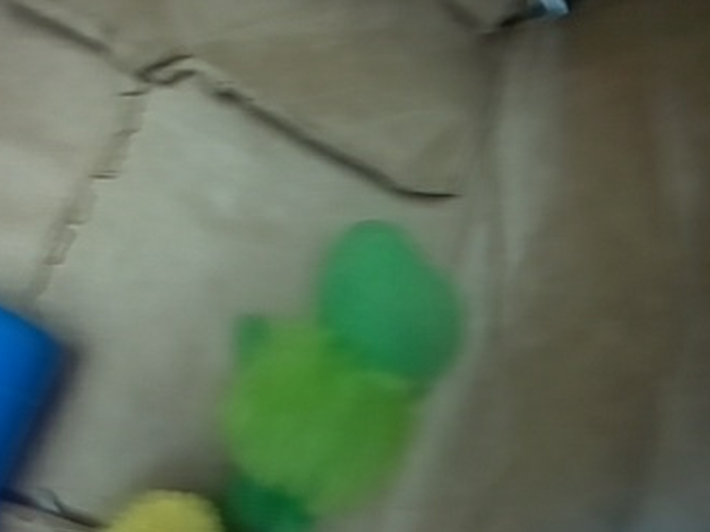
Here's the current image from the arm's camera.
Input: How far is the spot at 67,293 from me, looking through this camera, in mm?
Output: 161
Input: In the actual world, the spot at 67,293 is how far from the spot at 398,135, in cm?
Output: 9.1
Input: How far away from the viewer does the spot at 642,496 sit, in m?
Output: 0.136
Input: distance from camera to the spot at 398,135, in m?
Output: 0.187
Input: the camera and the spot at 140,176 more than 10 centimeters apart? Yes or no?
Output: Yes.
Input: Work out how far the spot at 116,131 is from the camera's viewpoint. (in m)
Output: 0.170
